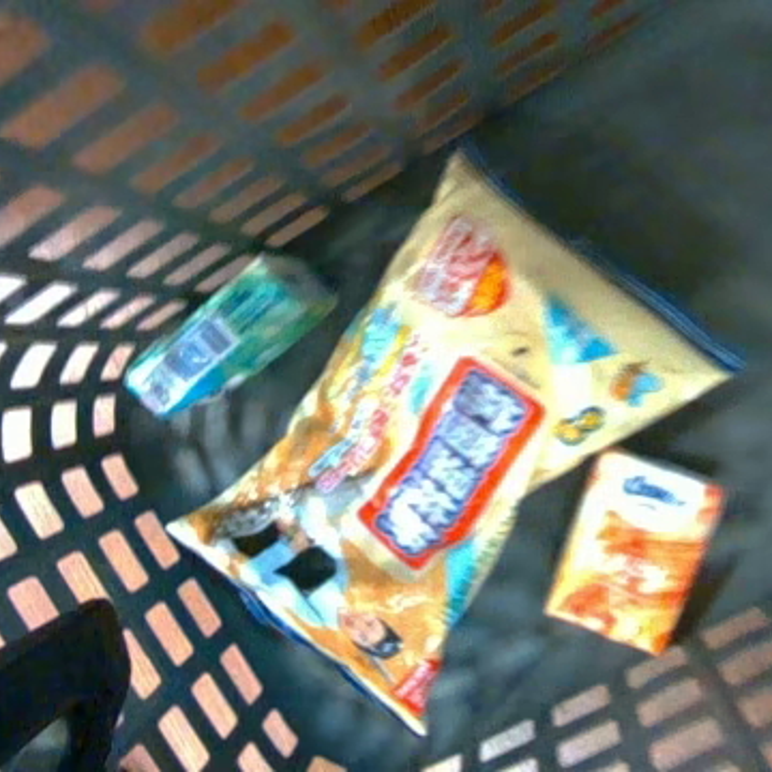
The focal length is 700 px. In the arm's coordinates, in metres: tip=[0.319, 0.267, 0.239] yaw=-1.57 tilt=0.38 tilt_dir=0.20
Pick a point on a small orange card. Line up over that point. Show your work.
Small orange card: at (646, 524)
Spot straight below the gripper: (504, 452)
Error right in the image ~ 0.056 m
Error up in the image ~ -0.034 m
Image right, in the arm's axes = (cos(yaw), sin(yaw)) = (cos(-1.57), sin(-1.57)) = (0.001, -1.000)
Image up, in the arm's axes = (-sin(yaw), cos(yaw)) = (1.000, 0.001)
Move = error right * image right + error up * image up = 0.056 * (0.001, -1.000) + (-0.034) * (1.000, 0.001) = (-0.034, -0.056) m
Goal = tip + move = (0.319, 0.267) + (-0.034, -0.056) = (0.285, 0.211) m
Length of the move = sqrt((-0.034)**2 + (-0.056)**2) = 0.066 m
Lined up before moving (within 0.02 m)? 0.066 >= 0.02, so no
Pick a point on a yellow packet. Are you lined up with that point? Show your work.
Yellow packet: at (517, 354)
Spot straight below the gripper: (504, 452)
Error right in the image ~ 0.004 m
Error up in the image ~ 0.034 m
Image right, in the arm's axes = (cos(yaw), sin(yaw)) = (cos(-1.57), sin(-1.57)) = (0.001, -1.000)
Image up, in the arm's axes = (-sin(yaw), cos(yaw)) = (1.000, 0.001)
Move = error right * image right + error up * image up = 0.004 * (0.001, -1.000) + 0.034 * (1.000, 0.001) = (0.034, -0.004) m
Goal = tip + move = (0.319, 0.267) + (0.034, -0.004) = (0.353, 0.263) m
Length of the move = sqrt(0.034**2 + (-0.004)**2) = 0.034 m
Lined up (within 0.02 m)? 0.034 >= 0.02, so no
